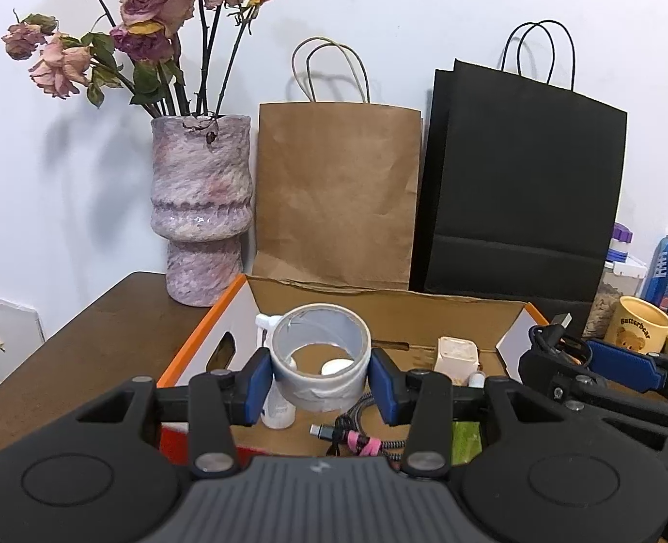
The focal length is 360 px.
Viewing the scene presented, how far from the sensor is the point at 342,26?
0.411 m

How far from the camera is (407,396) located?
104 mm

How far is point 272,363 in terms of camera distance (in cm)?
13.8

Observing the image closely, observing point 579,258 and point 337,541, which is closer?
point 337,541

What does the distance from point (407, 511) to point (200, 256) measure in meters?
0.424

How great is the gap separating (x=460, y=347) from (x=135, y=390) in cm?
33.2

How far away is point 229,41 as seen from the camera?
1.390 ft

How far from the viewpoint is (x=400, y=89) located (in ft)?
1.448

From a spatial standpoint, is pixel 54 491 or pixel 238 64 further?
pixel 238 64

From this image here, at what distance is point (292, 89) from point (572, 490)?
0.507 metres

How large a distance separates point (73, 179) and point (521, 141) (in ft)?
2.307

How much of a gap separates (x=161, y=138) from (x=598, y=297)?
616 mm

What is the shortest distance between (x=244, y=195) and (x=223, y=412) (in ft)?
1.250

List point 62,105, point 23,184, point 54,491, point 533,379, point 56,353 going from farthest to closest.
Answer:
point 23,184, point 62,105, point 56,353, point 533,379, point 54,491

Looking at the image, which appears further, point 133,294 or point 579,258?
point 133,294

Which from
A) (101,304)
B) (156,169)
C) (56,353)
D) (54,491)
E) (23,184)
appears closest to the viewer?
(54,491)

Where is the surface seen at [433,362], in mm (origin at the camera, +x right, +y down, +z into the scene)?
(111, 101, 384)

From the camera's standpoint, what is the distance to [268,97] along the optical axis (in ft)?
1.493

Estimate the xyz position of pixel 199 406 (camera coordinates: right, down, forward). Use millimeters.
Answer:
(-33, 33, 81)

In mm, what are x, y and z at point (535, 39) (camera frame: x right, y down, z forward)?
(302, -340, 390)

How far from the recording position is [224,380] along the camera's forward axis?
0.105 meters

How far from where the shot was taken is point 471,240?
15.61 inches

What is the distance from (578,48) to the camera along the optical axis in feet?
1.259
